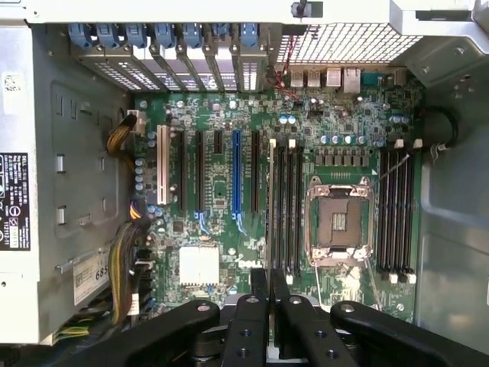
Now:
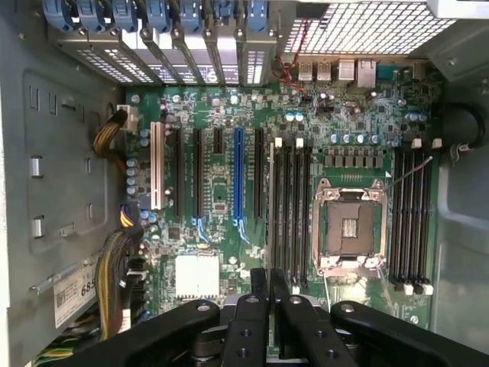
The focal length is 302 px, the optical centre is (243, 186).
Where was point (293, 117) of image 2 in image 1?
[286, 120]
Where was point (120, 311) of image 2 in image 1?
[130, 295]
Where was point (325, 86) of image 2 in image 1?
[316, 91]
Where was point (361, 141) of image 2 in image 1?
[348, 141]
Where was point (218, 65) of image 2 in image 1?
[217, 74]
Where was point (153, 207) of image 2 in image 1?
[159, 202]
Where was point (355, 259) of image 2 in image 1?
[345, 250]
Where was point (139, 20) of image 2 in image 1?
[148, 37]
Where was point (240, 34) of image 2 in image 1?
[235, 48]
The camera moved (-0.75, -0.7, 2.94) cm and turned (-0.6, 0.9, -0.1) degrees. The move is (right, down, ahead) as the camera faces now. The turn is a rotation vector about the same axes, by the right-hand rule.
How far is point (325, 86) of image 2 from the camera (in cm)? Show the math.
Same point in image 1: (316, 91)
Lens distortion: small
Corrected for the turn = (316, 91) rotated by (0.6, -0.9, 0.1) degrees = (311, 88)
Disparity in x = 311 - 325 = -14 px
Pixels from centre = 311 - 243 = 68 px
Depth = (focal length · move right - pixels from centre · move ahead) / disparity = (302 · (-0.75) - 68 · 2.94) / (-14) = (-226.5 - 199.92) / (-14) = -426.42 / (-14) = 30.5 cm
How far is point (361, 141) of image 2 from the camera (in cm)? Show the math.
Same point in image 1: (348, 141)
Lens distortion: small
Corrected for the turn = (348, 141) rotated by (0.6, -0.9, 0.1) degrees = (343, 138)
Disparity in x = 343 - 361 = -18 px
Pixels from centre = 343 - 243 = 100 px
Depth = (focal length · move right - pixels from centre · move ahead) / disparity = (302 · (-0.75) - 100 · 2.94) / (-18) = (-226.5 - 294) / (-18) = -520.5 / (-18) = 28.9 cm
